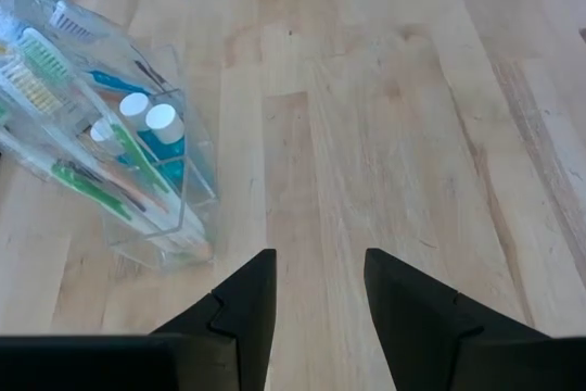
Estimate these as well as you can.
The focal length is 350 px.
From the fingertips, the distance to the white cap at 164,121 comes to 190 millimetres.
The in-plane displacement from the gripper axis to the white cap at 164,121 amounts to 99 millimetres to the left and 22 millimetres up.
